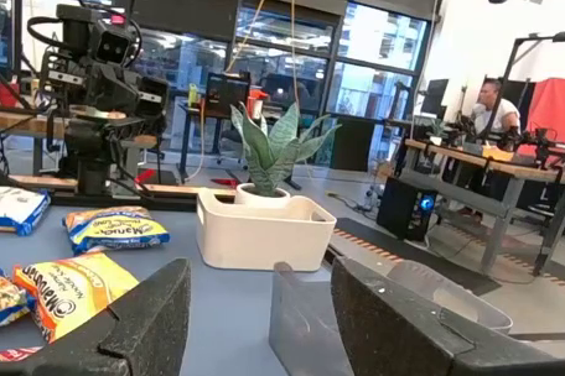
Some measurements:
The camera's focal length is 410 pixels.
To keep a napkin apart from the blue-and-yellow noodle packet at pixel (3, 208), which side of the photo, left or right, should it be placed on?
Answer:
right
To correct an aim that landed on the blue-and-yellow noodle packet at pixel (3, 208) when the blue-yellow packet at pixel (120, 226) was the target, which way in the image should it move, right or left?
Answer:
right
